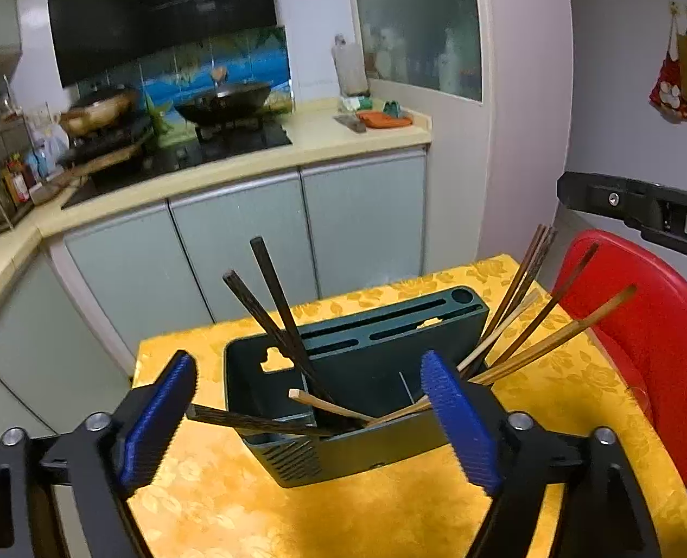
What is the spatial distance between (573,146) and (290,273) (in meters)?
1.921

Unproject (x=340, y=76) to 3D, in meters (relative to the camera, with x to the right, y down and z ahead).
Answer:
(0.005, -0.792, 1.142)

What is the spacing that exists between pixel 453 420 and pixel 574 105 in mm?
2256

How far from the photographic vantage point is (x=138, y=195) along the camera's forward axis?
73.1cm

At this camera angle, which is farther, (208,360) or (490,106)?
(490,106)

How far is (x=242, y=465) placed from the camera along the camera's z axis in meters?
0.315

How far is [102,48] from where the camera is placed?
72.1cm

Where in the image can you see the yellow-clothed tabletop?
[313, 525]

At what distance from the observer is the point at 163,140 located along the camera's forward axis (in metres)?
1.114

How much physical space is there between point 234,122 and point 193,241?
0.451 metres

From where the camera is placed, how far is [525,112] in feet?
2.063

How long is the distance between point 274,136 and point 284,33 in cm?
53.3

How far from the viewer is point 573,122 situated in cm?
153.9

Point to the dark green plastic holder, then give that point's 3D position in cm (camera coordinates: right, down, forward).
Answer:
[367,378], at (2.1, 8.1, 26.5)

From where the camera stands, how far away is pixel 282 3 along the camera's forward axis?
0.949m

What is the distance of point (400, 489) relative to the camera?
0.290 metres

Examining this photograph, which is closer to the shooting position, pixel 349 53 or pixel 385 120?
pixel 385 120

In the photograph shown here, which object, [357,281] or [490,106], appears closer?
[490,106]

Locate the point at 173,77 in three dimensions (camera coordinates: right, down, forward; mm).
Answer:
(-636, -780, 992)

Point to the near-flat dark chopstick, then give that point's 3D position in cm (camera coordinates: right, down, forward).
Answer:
(253, 422), at (-4.6, 7.6, 16.0)
